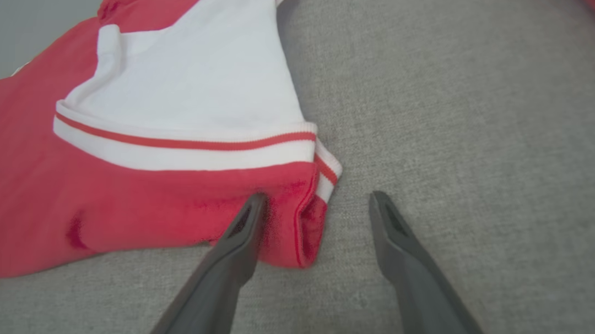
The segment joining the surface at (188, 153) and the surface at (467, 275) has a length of 10.5 centimetres.
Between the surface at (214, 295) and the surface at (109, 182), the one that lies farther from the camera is the surface at (109, 182).
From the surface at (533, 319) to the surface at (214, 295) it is 8.4 centimetres.
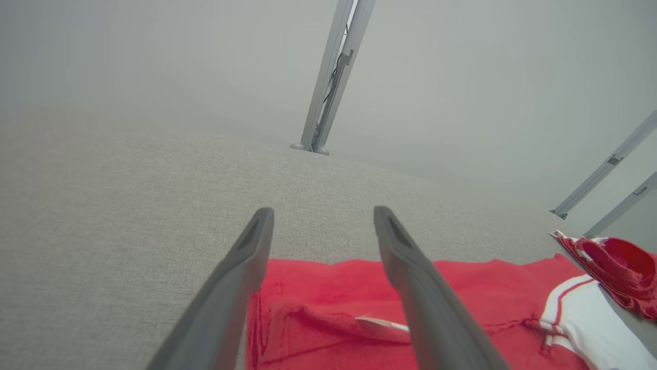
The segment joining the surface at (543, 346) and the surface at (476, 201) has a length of 27.5 centimetres.
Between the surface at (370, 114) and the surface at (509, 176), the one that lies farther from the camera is the surface at (509, 176).
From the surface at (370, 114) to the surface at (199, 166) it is 49.0 centimetres.
